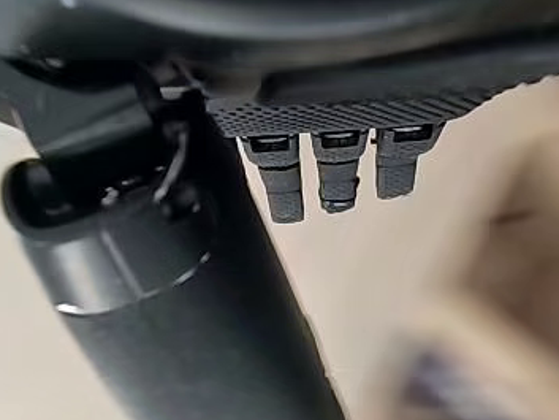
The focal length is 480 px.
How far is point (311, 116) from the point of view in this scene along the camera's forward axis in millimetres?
77

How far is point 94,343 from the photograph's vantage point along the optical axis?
64 millimetres

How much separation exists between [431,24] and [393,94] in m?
0.015

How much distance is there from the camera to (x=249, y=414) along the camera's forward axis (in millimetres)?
71

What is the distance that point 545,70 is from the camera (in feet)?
0.206

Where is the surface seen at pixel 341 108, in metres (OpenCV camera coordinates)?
(0.009, -0.015, 0.073)

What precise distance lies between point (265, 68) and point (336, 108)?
17 millimetres

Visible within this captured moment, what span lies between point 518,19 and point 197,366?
0.190 feet

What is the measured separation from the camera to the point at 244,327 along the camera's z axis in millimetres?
67

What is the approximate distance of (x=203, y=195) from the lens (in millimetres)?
63

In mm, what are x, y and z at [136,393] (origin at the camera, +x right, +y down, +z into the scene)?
(-21, 27, 67)

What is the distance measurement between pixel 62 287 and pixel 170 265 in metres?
0.014

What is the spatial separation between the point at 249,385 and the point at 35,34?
52 mm

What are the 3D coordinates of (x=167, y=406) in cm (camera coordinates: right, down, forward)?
(-1.7, 2.9, 6.7)

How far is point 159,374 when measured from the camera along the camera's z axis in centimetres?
6.5

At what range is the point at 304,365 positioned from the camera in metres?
0.077

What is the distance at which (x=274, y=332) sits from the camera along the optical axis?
0.071 m
